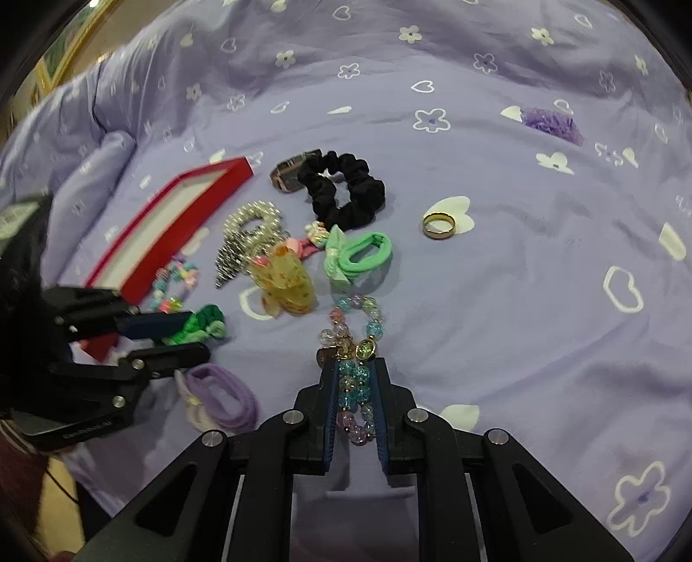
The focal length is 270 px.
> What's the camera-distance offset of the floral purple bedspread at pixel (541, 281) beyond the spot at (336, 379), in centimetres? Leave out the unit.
2.4
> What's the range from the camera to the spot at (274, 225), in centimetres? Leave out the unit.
20.1
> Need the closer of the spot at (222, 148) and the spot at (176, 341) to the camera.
spot at (176, 341)
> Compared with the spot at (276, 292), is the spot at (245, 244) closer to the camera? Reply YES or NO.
NO.
